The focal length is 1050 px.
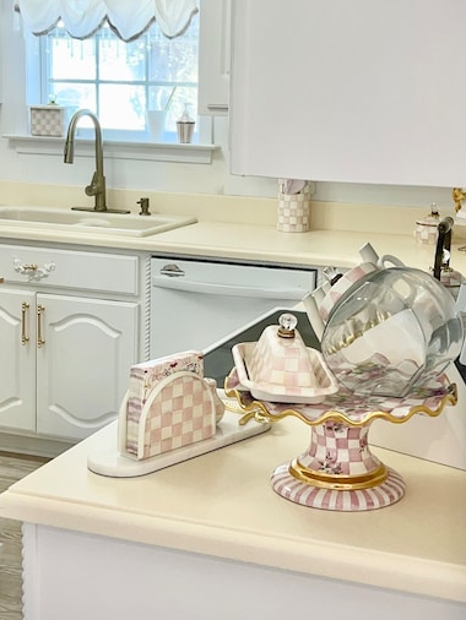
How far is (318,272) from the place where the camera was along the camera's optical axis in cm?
352

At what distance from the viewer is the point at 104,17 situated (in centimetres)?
435

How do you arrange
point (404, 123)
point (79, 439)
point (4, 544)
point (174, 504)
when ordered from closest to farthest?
point (404, 123), point (174, 504), point (4, 544), point (79, 439)

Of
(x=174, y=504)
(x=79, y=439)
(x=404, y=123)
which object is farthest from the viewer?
(x=79, y=439)

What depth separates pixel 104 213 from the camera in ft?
14.3

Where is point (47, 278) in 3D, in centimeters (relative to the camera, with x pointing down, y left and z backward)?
(-12, 69, -387)

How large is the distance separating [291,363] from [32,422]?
283 cm

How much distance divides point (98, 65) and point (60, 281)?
1172 millimetres

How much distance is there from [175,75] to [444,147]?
3.38m

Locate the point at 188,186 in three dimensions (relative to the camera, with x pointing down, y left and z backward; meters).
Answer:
(-0.52, 0.19, -4.38)

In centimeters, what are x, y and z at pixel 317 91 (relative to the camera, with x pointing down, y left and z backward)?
(-25, -10, -119)

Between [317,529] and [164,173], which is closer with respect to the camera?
[317,529]

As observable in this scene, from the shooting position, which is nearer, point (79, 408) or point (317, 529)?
point (317, 529)

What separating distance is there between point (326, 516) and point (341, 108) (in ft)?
1.72

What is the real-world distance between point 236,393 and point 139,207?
10.2ft

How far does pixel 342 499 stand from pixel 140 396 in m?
0.32

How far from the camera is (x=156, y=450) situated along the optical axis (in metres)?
1.50

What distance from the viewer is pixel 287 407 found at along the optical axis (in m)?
1.34

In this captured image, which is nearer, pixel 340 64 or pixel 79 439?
pixel 340 64

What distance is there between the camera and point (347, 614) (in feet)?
4.28

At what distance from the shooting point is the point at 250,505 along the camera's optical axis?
139 cm

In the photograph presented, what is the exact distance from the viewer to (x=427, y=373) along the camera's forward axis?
1.36 m

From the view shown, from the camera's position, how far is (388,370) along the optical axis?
4.44 ft
